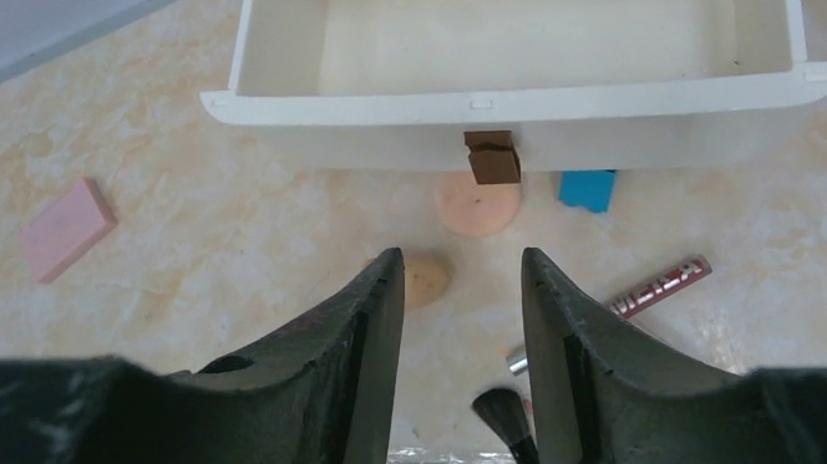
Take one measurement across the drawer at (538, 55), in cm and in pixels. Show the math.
True span ≈ 23.8 cm
Edge pixels: (229, 83), (803, 32)
Span in pixels = √((803 − 229)² + (83 − 32)²) = 576 px
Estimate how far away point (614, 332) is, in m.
0.09
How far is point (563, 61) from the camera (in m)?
0.28
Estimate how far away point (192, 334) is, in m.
0.39
